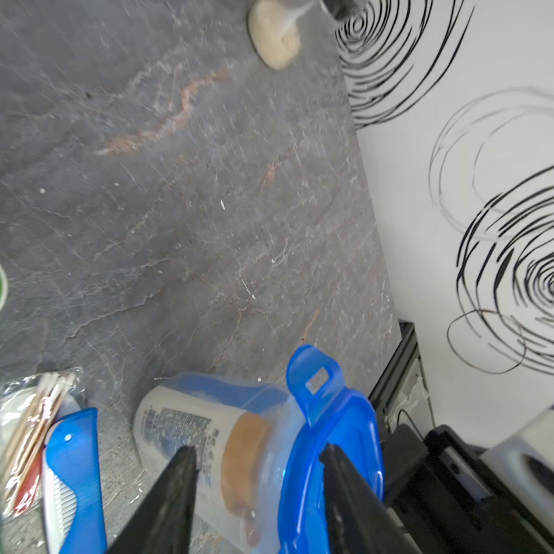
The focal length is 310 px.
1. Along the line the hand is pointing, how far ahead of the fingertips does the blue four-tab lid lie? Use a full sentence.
Ignoring sideways offset, the blue four-tab lid is ahead of the fingertips along the gripper's pointing direction by 0.032 m.
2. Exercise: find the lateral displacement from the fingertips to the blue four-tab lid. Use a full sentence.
The horizontal offset in the image from the tool tip to the blue four-tab lid is 0.035 m right.
